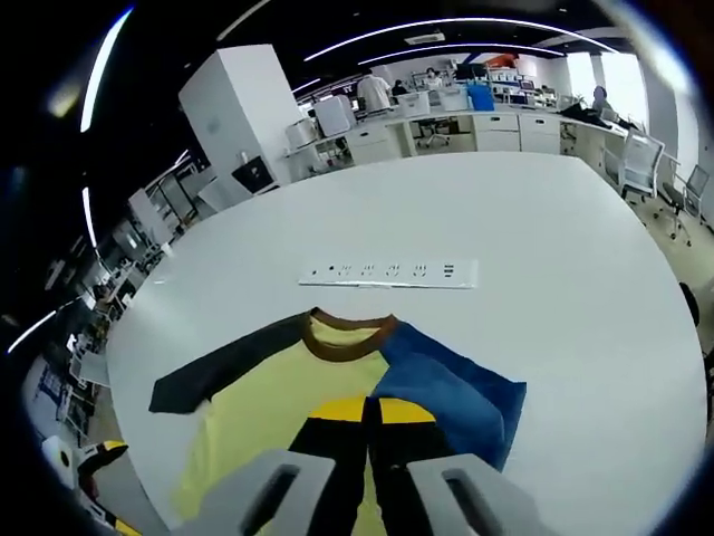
Determine the distance from pixel <232, 423> to pixel <562, 324>. Measure in m. Answer in JSON. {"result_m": 0.448}
Can you see whether pixel <494, 116> or pixel <288, 102> is farther from the camera? Answer in JSON. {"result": "pixel <288, 102>"}
Quick sanity check: pixel <425, 172> more than 1m out from the camera? Answer in JSON. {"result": false}
Which has more distance from the camera: pixel <221, 327> or pixel <232, 423>? Answer in JSON. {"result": "pixel <221, 327>"}
depth of pixel <562, 324>
Measure in m. Answer in JSON. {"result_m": 0.208}
